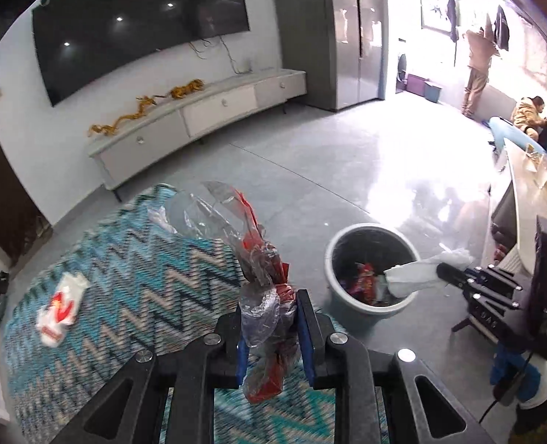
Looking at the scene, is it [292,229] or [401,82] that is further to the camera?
[401,82]

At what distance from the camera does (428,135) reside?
1.515 m

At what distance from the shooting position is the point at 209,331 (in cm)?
21.4

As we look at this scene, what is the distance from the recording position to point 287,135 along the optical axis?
1521 mm

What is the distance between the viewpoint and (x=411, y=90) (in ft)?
8.409

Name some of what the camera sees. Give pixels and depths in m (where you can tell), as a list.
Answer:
- zigzag-patterned table (137, 277): 0.271 m
- crumpled clear-and-red wrapper (265, 277)

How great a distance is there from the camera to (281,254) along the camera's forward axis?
0.841m

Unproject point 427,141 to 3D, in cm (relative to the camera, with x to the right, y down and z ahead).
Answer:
(123.3, -67.2, 142.8)

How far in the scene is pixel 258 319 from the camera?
0.299ft

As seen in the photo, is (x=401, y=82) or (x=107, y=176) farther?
(x=401, y=82)

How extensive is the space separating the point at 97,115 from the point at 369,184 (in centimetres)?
169.5

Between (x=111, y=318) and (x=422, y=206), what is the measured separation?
1220mm

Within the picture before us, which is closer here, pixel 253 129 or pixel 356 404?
pixel 356 404

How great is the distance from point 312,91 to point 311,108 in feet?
0.552

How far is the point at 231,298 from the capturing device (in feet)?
0.783

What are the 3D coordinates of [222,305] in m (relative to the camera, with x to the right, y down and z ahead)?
(-0.057, 0.092, 0.234)

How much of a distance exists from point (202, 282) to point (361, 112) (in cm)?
212.0

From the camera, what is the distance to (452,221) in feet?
2.832
